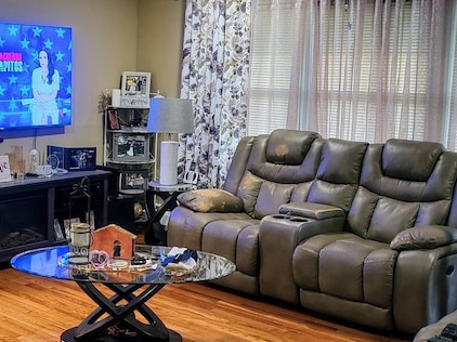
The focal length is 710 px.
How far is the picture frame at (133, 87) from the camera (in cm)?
666.0
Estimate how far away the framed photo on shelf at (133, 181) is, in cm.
644.1
